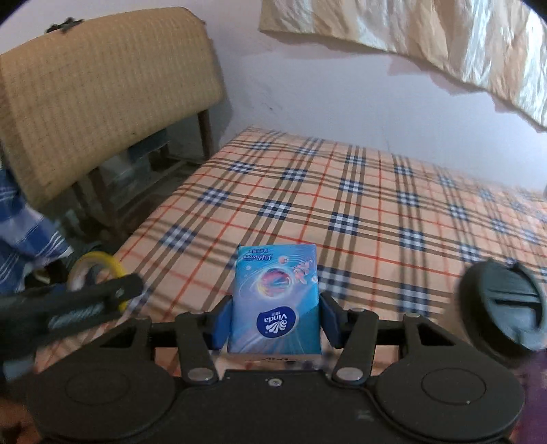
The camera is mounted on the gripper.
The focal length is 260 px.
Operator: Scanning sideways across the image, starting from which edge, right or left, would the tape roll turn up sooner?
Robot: Left.
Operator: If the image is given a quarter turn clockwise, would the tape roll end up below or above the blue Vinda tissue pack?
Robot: Above.
